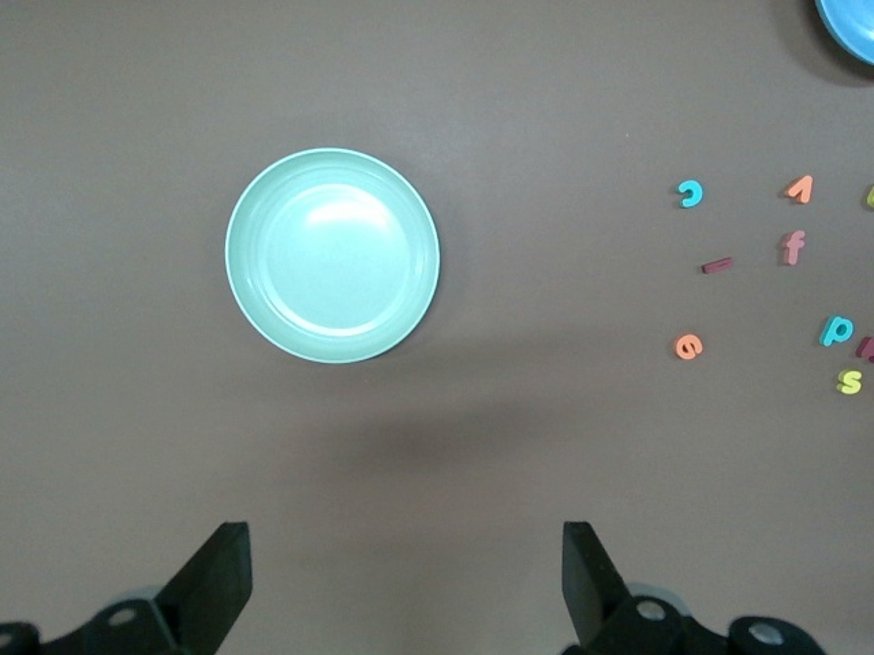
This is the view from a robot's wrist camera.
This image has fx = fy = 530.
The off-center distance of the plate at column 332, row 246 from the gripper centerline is 0.093 meters left.
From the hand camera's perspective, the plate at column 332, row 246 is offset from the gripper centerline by 0.115 meters up.
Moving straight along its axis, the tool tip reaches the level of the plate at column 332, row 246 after 0.349 meters.
